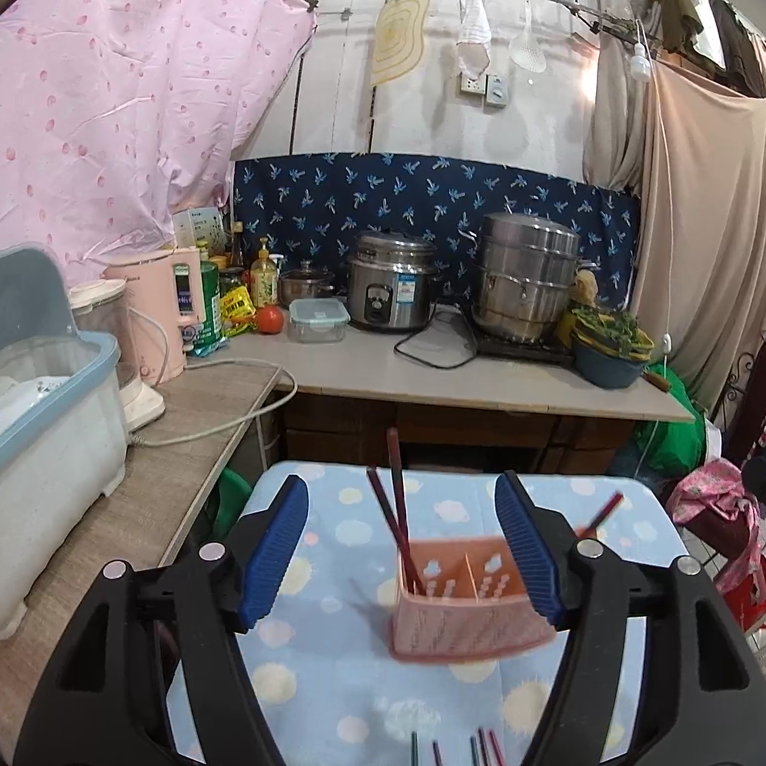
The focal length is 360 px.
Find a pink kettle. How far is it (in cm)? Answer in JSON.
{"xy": [162, 313], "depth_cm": 56.0}
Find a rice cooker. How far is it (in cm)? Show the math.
Position in the image: (392, 283)
Edge pixels: (388, 332), (395, 233)
Apparent size = √((395 - 388)² + (332 - 233)²) = 99 px
True size ≈ 26.7 cm
Depth = focal length · true size / apparent size = 360 · 26.7 / 99 = 97.1 cm
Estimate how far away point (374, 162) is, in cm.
101.2
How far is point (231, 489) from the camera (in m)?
0.699
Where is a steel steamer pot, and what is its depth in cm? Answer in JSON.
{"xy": [528, 283], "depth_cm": 81.2}
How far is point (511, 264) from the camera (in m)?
0.813
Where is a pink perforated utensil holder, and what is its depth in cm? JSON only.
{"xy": [472, 607], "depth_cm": 22.6}
